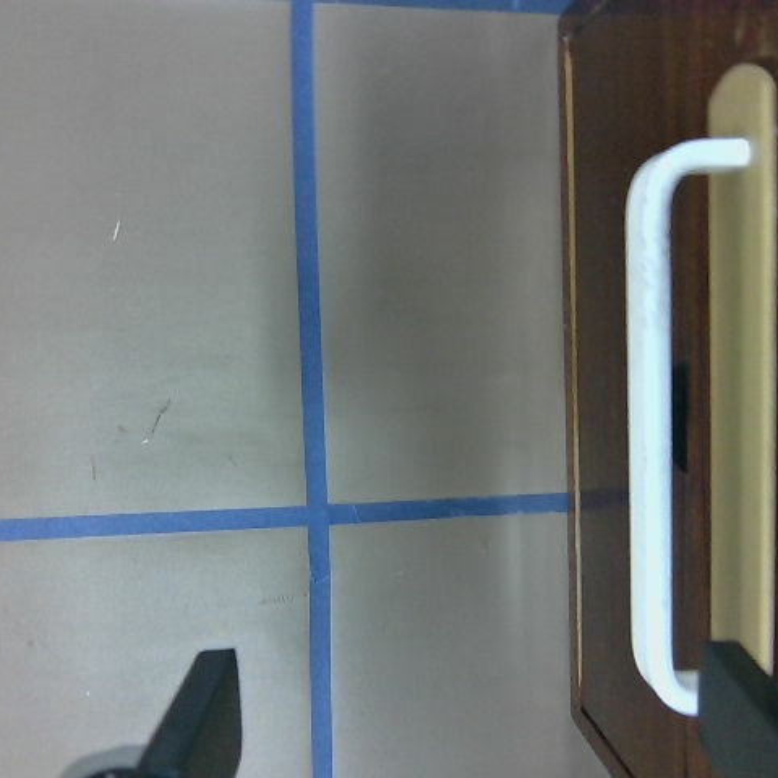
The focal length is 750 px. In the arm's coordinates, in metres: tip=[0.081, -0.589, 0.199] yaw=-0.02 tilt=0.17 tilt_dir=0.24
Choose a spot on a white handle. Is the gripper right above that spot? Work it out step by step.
White handle: pixel (718, 154)
Where the gripper would land: (363, 484)
Offset right in the picture: about 0.083 m
Offset up in the picture: about 0.117 m
Picture right, in the arm's axes = (cos(yaw), sin(yaw)) = (cos(-0.02), sin(-0.02)) = (1.000, -0.020)
Picture up, in the arm's axes = (-sin(yaw), cos(yaw)) = (0.020, 1.000)
Move = offset right * picture right + offset up * picture up = 0.083 * (1.000, -0.020) + 0.117 * (0.020, 1.000) = (0.085, 0.115) m
New position = tip + move = (0.081, -0.589) + (0.085, 0.115) = (0.166, -0.474) m
Length of the move = sqrt(0.085^2 + 0.115^2) = 0.143 m
Lined up (within 0.02 m)? 0.143 >= 0.02, so no
